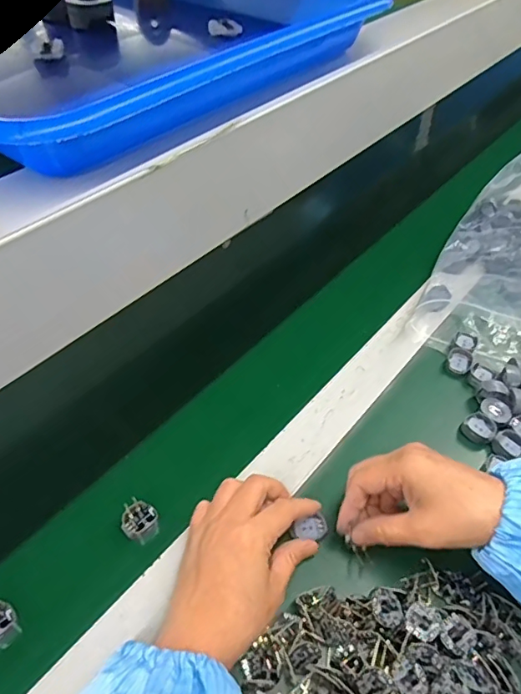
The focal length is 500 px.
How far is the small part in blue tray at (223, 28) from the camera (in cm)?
30.2
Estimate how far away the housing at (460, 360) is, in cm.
53.1
